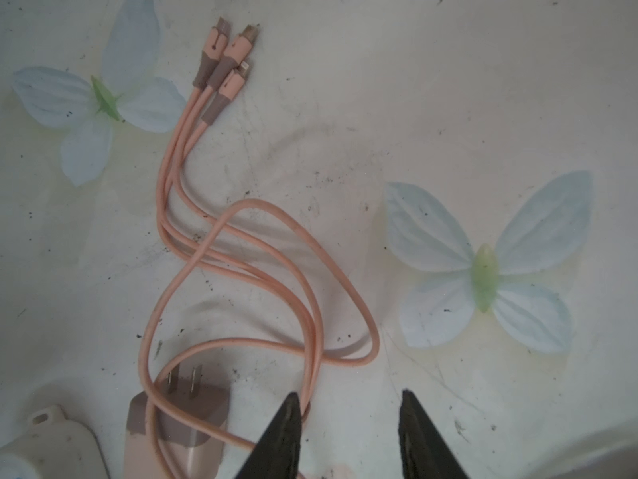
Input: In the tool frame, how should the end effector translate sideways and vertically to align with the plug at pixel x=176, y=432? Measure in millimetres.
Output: left 82 and down 43
